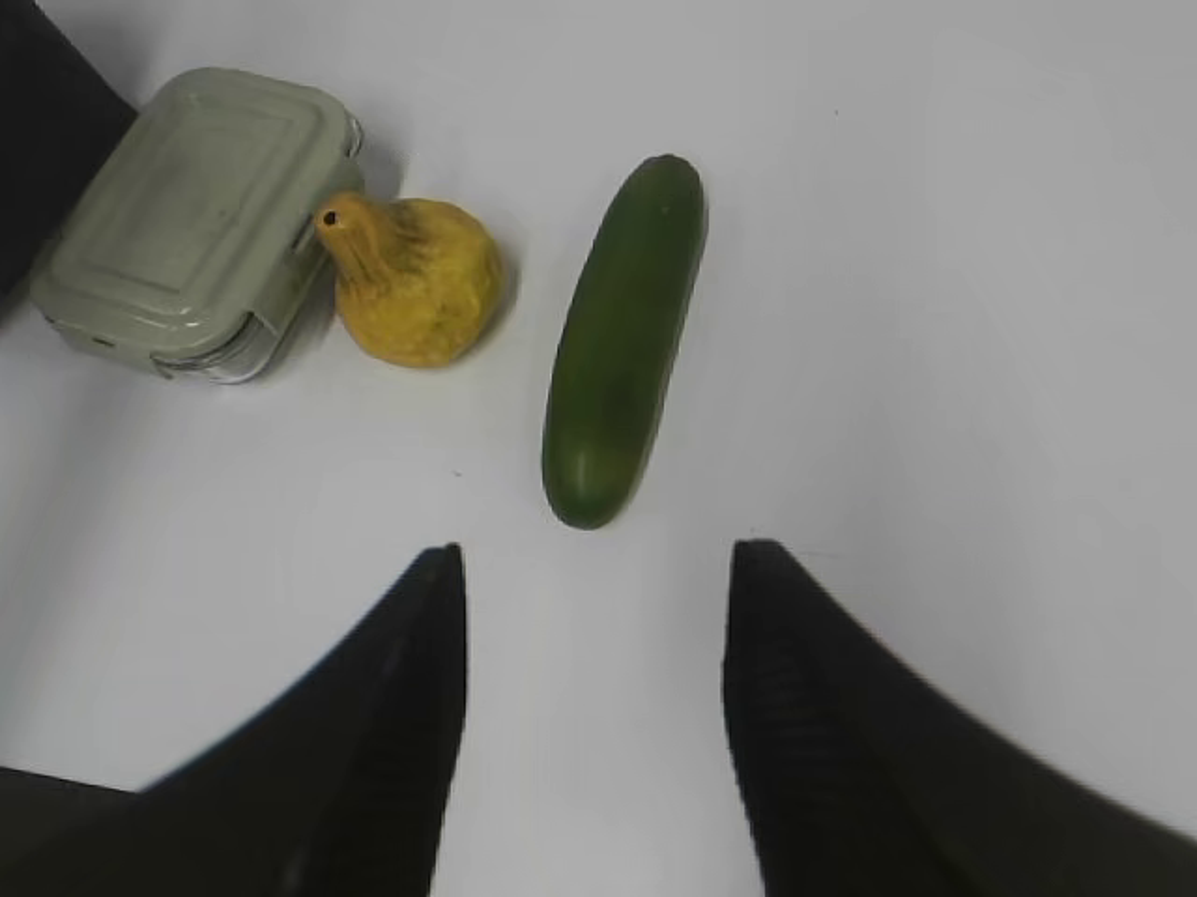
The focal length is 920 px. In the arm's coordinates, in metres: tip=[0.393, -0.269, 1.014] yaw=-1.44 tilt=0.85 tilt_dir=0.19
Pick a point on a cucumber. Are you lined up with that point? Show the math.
Cucumber: pixel (623, 337)
Spot straight below the gripper: (628, 746)
Offset right in the image: about 0.003 m
Offset up in the image: about 0.152 m
Image right, in the arm's axes = (cos(yaw), sin(yaw)) = (cos(-1.44), sin(-1.44)) = (0.130, -0.991)
Image up, in the arm's axes = (-sin(yaw), cos(yaw)) = (0.991, 0.130)
Move = offset right * image right + offset up * image up = 0.003 * (0.130, -0.991) + 0.152 * (0.991, 0.130) = (0.151, 0.017) m
New position = tip + move = (0.393, -0.269) + (0.151, 0.017) = (0.544, -0.252) m
Distance to move = sqrt(0.151^2 + 0.017^2) = 0.152 m
Lined up (within 0.02 m)? 0.152 >= 0.02, so no
